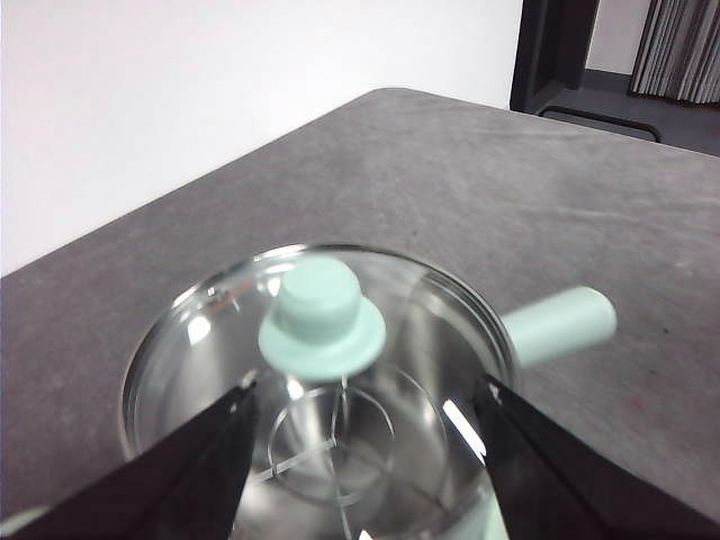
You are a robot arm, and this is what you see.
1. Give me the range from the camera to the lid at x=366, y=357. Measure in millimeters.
189mm or so.
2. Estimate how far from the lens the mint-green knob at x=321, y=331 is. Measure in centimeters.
I'd say 18.5cm.
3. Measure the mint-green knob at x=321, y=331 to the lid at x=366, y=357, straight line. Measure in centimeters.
Straight line: 2.0cm.
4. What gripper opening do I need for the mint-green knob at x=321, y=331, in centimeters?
Around 4.3cm across.
